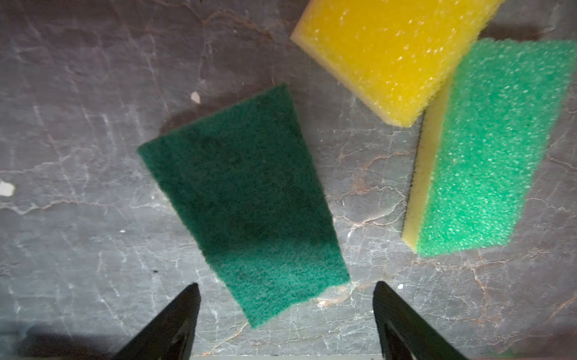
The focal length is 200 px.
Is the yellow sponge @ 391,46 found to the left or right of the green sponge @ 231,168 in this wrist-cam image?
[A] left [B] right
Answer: [B]
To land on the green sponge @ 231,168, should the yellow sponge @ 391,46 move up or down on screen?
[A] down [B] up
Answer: [A]
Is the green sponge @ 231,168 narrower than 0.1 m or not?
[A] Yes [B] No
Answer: [A]
